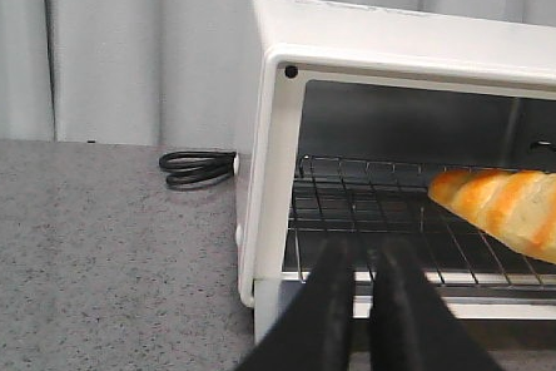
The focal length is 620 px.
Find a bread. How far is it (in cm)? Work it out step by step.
Position in the image: (544, 214)
Edge pixels: (531, 255), (553, 173)
Size in the image = sqrt((553 - 531)**2 + (255 - 173)**2) = 85 px
True size ~ 6.1 cm
Depth = focal length * true size / size in the image = 620 * 6.1 / 85 = 44.5 cm
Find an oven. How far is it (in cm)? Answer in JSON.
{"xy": [365, 79], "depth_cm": 37.6}
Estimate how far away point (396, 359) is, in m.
0.078
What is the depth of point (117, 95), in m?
0.674
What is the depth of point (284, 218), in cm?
39.8
